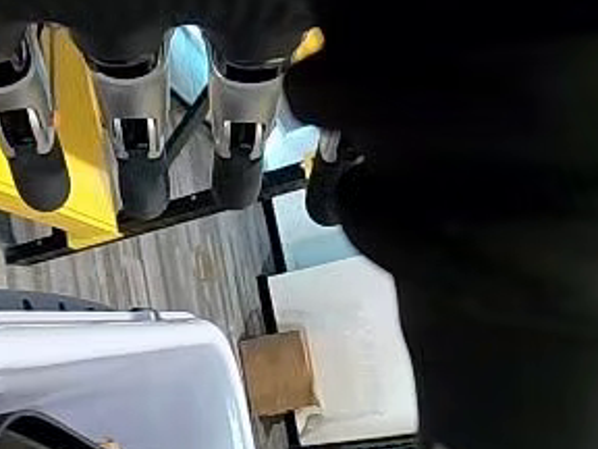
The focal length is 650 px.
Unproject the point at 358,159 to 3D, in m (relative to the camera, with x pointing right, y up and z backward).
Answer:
(0.006, 0.006, -0.071)

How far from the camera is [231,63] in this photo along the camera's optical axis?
144 millimetres

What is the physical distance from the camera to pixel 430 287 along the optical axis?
6.5 centimetres

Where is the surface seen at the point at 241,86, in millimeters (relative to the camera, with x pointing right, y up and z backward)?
(-13, 30, -154)

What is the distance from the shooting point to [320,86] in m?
0.07

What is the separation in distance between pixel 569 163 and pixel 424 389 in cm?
2.7

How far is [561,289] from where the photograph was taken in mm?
58

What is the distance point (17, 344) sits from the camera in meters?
0.20

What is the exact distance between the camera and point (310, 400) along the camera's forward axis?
61.43 inches

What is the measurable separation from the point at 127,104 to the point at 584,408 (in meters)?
0.12

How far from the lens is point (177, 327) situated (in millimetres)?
350

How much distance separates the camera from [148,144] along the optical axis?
0.17 m

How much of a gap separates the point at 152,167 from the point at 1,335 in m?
0.08

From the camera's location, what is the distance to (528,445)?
0.06 metres

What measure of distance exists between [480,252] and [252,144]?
12.2 centimetres

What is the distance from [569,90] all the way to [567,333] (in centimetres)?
1.9

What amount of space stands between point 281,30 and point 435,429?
6.1cm

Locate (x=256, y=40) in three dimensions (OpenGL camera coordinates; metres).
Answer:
(-0.008, 0.029, -0.114)
